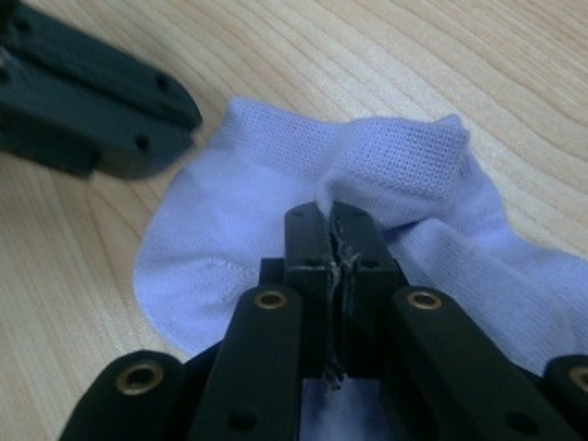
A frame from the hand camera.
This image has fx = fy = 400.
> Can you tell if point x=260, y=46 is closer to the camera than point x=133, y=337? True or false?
False
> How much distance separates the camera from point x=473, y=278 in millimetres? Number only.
83
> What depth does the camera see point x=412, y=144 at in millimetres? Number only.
85
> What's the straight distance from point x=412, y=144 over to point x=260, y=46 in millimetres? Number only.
87
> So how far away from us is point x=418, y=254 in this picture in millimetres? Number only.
90
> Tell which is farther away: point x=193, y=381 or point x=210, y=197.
point x=210, y=197
